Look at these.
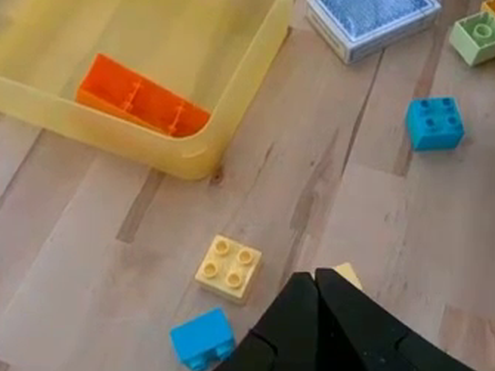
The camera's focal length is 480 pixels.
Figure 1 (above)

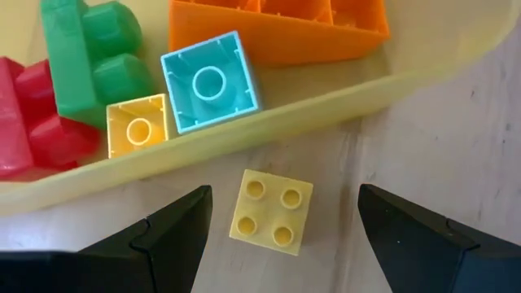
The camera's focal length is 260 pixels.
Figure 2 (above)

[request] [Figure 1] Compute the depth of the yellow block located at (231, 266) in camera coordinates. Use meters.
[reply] 0.295 m.
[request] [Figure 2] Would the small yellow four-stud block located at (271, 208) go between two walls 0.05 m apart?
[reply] Yes.
